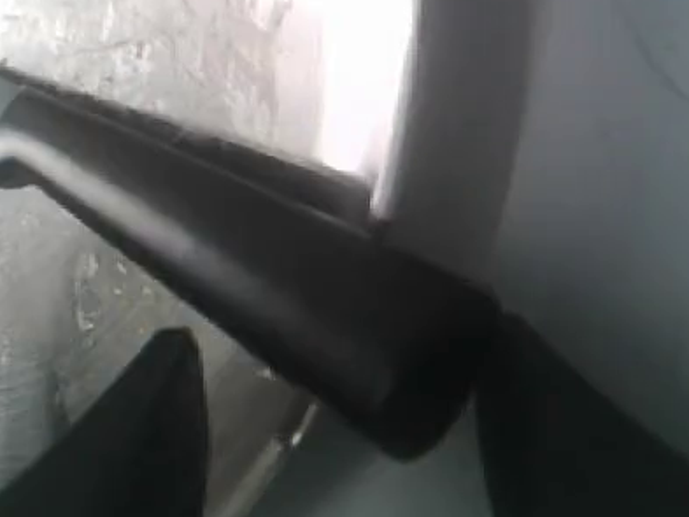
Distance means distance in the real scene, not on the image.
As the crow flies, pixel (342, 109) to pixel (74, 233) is 0.064 meters.
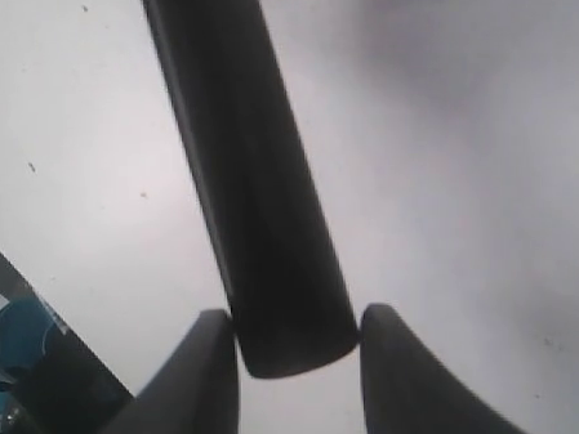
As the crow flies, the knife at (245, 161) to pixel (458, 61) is 0.043 meters.
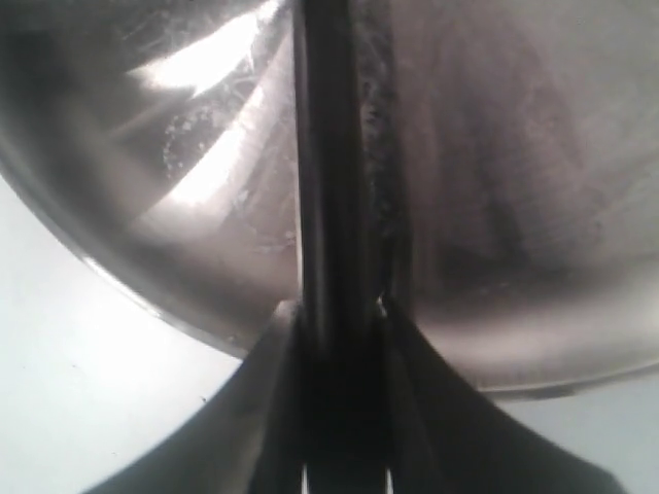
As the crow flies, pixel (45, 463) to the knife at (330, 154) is 0.170 meters.
